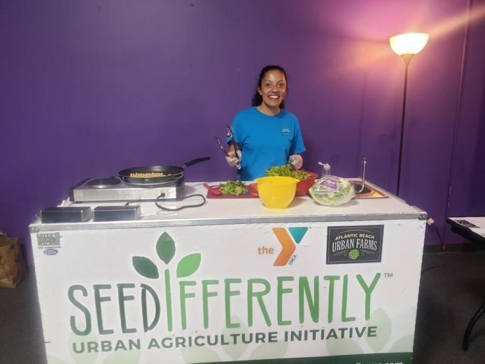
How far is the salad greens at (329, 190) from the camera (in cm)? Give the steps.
Edge pixels: (309, 190), (355, 190)
Actual span ≈ 19.0 cm
Apparent span = 355 − 309 = 46 px
Focal length ≈ 360 px
Distance = focal length × actual span / apparent span = 360 × 19.0 / 46 = 148.7 cm
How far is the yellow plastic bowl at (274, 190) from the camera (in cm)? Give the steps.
Edge pixels: (254, 181), (299, 181)
Actual span ≈ 17.9 cm
Apparent span = 299 − 254 = 45 px
Distance = focal length × actual span / apparent span = 360 × 17.9 / 45 = 143.2 cm
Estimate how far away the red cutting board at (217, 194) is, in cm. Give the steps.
Edge pixels: (206, 191), (257, 191)
Actual span ≈ 23.8 cm
Apparent span = 257 − 206 = 51 px
Distance = focal length × actual span / apparent span = 360 × 23.8 / 51 = 168.0 cm
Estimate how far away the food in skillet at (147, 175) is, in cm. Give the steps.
Edge pixels: (129, 175), (170, 174)
Actual span ≈ 19.2 cm
Apparent span = √((170 − 129)² + (175 − 174)²) = 41 px
Distance = focal length × actual span / apparent span = 360 × 19.2 / 41 = 168.6 cm
